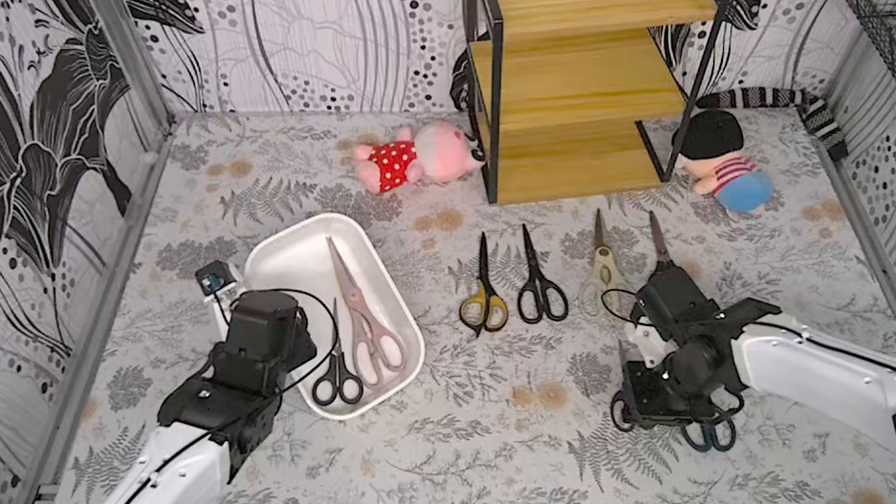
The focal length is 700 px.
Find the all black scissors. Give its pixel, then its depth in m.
(540, 296), 1.003 m
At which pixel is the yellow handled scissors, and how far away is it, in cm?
(487, 311), 98.0 cm
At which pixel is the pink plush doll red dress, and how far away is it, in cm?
(437, 151), 109.6 cm
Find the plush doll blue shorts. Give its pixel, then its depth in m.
(710, 142), 1.088 m
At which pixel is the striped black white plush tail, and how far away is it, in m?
(820, 116), 1.228 m
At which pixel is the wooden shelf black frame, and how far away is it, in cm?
(587, 54), 109.3 cm
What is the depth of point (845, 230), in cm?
108.2
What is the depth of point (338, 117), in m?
1.257
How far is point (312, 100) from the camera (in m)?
1.257
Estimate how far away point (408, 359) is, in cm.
94.1
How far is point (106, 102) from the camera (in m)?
1.109
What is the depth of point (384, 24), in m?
1.134
